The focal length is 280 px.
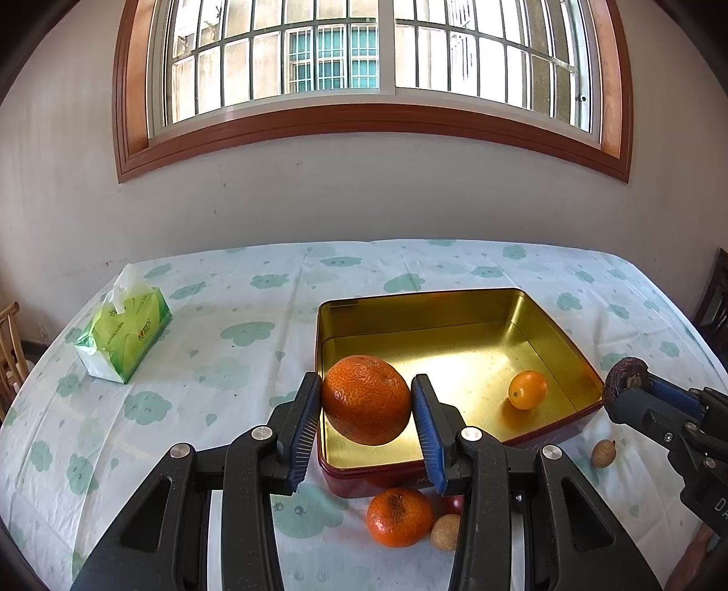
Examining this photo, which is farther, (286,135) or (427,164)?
(427,164)

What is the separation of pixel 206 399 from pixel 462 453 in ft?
0.817

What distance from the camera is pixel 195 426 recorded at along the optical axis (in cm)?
20.6

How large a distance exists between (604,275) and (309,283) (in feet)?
2.046

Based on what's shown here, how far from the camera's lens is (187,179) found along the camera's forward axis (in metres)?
0.555

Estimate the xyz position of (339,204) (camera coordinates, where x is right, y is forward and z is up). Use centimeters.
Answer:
(-6.2, 62.0, 24.1)

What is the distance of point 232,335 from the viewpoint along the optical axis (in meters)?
0.316

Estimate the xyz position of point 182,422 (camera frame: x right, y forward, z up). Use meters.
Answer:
(-0.173, 0.208, -0.108)

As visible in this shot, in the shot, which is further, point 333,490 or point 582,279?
point 582,279

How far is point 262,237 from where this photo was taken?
2.153ft

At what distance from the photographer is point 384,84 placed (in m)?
0.534

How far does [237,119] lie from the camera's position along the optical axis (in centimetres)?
48.3

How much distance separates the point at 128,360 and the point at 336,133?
572 mm

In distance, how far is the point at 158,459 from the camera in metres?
0.170

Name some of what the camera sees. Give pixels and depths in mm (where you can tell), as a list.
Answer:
- green tissue pack [122, 336]
- small orange [528, 389]: 206 mm
- open gold tin [455, 313]: 314 mm

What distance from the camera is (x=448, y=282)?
0.417m

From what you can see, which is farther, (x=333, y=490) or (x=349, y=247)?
(x=349, y=247)

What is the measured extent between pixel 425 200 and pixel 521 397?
528 millimetres
